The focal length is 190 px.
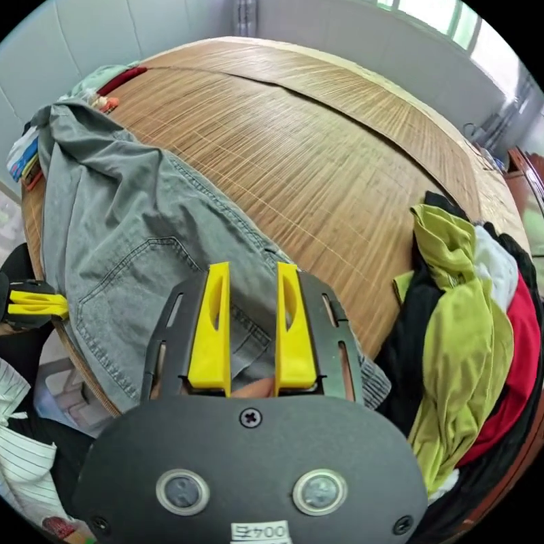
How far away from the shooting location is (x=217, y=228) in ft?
0.632

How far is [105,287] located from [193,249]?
0.400ft

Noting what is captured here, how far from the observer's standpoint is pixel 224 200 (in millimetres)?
205

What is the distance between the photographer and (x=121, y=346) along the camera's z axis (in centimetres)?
15.6

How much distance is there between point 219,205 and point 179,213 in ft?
0.156

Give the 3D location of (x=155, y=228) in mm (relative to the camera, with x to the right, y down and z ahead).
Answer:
(-136, -52, 193)

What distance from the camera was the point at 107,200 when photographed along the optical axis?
201 mm

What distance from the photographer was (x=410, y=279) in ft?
0.786

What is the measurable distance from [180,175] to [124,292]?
0.163 metres

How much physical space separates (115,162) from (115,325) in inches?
10.16

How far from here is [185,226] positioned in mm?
190

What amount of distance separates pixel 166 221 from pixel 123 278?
8.5cm

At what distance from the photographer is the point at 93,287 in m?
0.165

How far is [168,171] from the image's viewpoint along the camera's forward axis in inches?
8.37

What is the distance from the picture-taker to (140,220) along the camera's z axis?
194 mm

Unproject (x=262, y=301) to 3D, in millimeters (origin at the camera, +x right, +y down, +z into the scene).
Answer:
(-9, 28, 177)

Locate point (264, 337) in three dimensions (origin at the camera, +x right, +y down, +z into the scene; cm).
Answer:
(-0.6, 6.3, 17.7)

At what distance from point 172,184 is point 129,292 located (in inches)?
5.59
